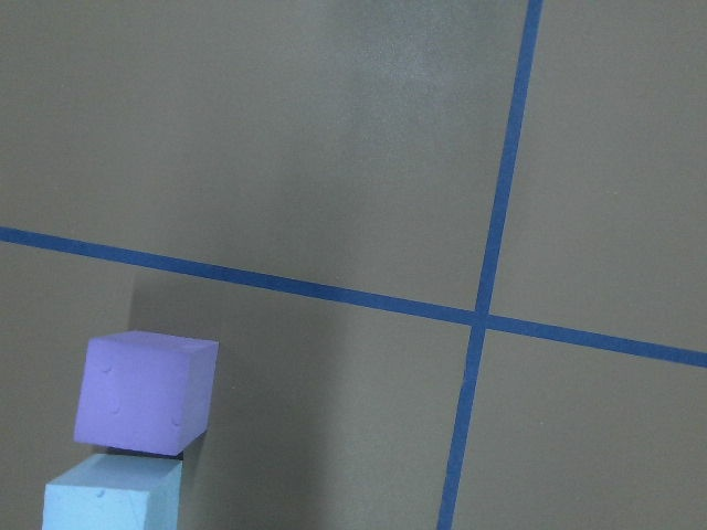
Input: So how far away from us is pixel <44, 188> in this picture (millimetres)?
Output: Maybe 364 millimetres.
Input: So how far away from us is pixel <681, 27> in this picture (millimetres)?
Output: Maybe 364 millimetres.
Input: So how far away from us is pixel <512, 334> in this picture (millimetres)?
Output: Maybe 356 millimetres.
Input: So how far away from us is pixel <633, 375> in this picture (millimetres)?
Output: Maybe 353 millimetres.
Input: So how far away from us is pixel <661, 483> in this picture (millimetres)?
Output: Maybe 350 millimetres.
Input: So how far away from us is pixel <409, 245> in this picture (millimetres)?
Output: Maybe 359 millimetres.
